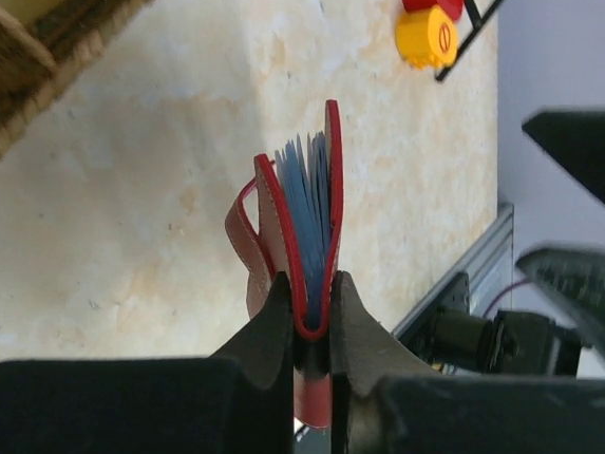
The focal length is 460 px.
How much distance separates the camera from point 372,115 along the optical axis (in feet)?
1.254

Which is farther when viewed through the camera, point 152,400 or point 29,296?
point 29,296

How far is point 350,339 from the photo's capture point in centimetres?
9.2

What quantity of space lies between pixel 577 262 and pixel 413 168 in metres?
0.326

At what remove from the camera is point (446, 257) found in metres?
0.546

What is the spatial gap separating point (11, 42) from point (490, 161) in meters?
0.603

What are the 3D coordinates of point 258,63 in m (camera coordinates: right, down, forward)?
(-0.027, -0.100, 0.279)

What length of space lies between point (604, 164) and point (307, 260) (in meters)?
0.149

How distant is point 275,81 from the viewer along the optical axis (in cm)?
29.1

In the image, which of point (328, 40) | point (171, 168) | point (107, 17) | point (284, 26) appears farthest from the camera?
point (328, 40)

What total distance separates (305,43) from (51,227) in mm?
199

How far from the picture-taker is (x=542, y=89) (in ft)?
2.051

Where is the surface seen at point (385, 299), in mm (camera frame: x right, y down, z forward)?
(81, 70, 443)

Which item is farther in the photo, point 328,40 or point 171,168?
point 328,40

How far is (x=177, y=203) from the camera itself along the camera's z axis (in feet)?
0.815

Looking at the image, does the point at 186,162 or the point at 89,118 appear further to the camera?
the point at 186,162

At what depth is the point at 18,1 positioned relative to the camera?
17.7 cm

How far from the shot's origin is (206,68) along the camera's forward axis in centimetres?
25.0

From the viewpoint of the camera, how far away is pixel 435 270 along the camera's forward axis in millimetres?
529

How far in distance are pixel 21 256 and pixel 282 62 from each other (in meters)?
0.187

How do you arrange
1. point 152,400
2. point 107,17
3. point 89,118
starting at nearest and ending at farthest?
point 152,400 < point 107,17 < point 89,118

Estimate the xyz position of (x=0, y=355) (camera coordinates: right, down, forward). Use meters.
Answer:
(-0.125, 0.053, 0.192)

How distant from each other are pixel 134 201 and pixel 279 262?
0.116 meters
